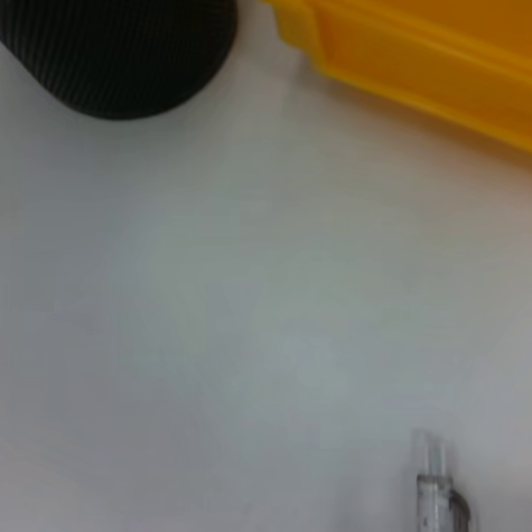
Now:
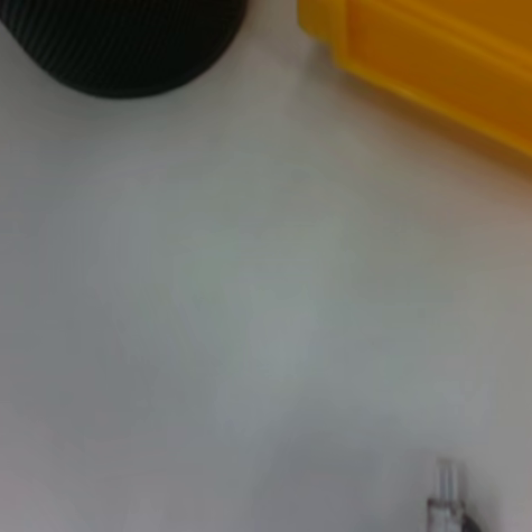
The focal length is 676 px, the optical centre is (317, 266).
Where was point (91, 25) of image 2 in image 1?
[90, 53]
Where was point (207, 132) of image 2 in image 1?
[205, 144]
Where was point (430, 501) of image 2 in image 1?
[419, 476]
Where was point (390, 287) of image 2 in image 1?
[378, 279]
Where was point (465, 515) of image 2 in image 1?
[452, 490]
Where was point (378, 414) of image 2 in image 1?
[369, 398]
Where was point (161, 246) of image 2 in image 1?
[166, 250]
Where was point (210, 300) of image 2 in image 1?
[211, 298]
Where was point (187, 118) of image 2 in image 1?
[186, 132]
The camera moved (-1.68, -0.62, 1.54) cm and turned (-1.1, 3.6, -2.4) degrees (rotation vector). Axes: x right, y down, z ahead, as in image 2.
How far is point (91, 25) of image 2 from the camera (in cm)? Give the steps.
Match in image 1: (90, 53)
Lens distortion: small
Without the rotation = (90, 53) rotated by (1.1, -3.6, 2.4) degrees = (50, 23)
Disparity in x = 50 - 91 = -41 px
Pixels from centre = 50 - 317 = -267 px
Depth = (focal length * move right - pixels from centre * move ahead) / disparity = (676 * (-1.68) - (-267) * 1.54) / (-41) = (-1135.68 - (-411.18)) / (-41) = -724.5 / (-41) = 17.7 cm
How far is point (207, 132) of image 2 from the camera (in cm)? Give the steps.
Match in image 1: (205, 144)
Lens distortion: small
Without the rotation = (205, 144) rotated by (1.1, -3.6, 2.4) degrees = (166, 123)
Disparity in x = 166 - 207 = -41 px
Pixels from centre = 166 - 317 = -151 px
Depth = (focal length * move right - pixels from centre * move ahead) / disparity = (676 * (-1.68) - (-151) * 1.54) / (-41) = (-1135.68 - (-232.54)) / (-41) = -903.14 / (-41) = 22.0 cm
